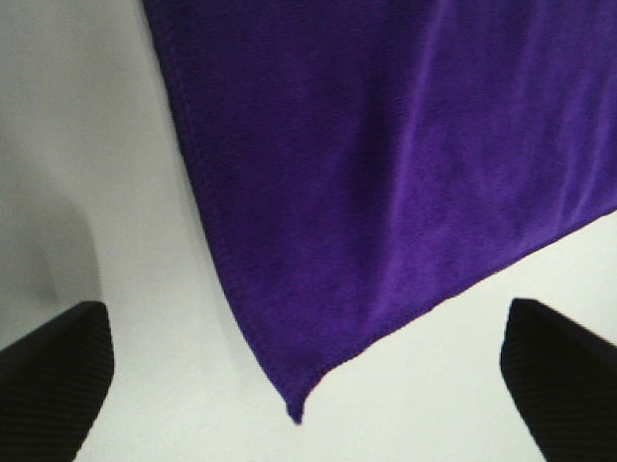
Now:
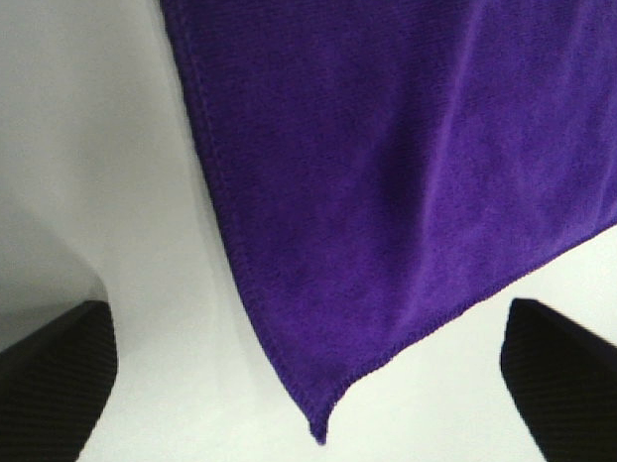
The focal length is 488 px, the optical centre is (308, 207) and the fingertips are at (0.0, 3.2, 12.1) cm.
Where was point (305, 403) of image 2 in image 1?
[282, 385]
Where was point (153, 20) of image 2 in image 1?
[142, 38]
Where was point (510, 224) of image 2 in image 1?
[473, 225]
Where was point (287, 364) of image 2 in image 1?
[265, 349]
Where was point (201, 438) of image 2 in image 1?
[187, 420]
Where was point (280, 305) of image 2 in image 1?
[258, 295]
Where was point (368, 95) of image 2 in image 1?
[336, 105]
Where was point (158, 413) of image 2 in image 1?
[146, 393]
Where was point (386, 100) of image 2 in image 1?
[352, 110]
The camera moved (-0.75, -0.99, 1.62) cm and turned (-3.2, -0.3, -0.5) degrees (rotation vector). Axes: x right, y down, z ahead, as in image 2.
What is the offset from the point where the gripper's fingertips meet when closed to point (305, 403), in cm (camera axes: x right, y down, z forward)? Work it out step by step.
Match in image 1: (282, 385)
Lens distortion: small
Corrected for the turn = (282, 385) rotated by (3.2, 0.3, 0.5) degrees = (284, 354)
Disparity in y = 354 - 403 = -49 px
Pixels from centre = 354 - 207 = 147 px
Depth = (focal length * move down - pixels from centre * move ahead) / disparity = (488 * (-0.99) - 147 * 1.62) / (-49) = (-483.12 - 238.14) / (-49) = -721.26 / (-49) = 14.7 cm
Right of the camera = (x - centre x) * depth / focal length = (305 - 308) * 14.7 / 488 = -0.1 cm
Down from the camera = (y - centre y) * depth / focal length = (403 - 207) * 14.7 / 488 = 5.9 cm
Offset = (right, down, depth) - fingertips = (-0.1, 5.9, 14.7) - (0.0, 3.2, 12.1) = (-0.1, 2.7, 2.6) cm
Between the fingers? no
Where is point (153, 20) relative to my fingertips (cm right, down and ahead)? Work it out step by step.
Match in image 1: (142, 38)
Lens distortion: small
Corrected for the turn = (142, 38) rotated by (3.2, 0.3, 0.5) degrees = (143, 6)
Disparity in y = 6 - 20 = -14 px
Pixels from centre = 6 - 207 = -201 px
Depth = (focal length * move down - pixels from centre * move ahead) / disparity = (488 * (-0.99) - (-201) * 1.62) / (-14) = (-483.12 - (-325.62)) / (-14) = -157.5 / (-14) = 11.2 cm
Right of the camera = (x - centre x) * depth / focal length = (153 - 308) * 11.2 / 488 = -3.6 cm
Down from the camera = (y - centre y) * depth / focal length = (20 - 207) * 11.2 / 488 = -4.3 cm
Offset = (right, down, depth) - fingertips = (-3.6, -4.3, 11.2) - (0.0, 3.2, 12.1) = (-3.6, -7.5, -0.9) cm
Between the fingers? no
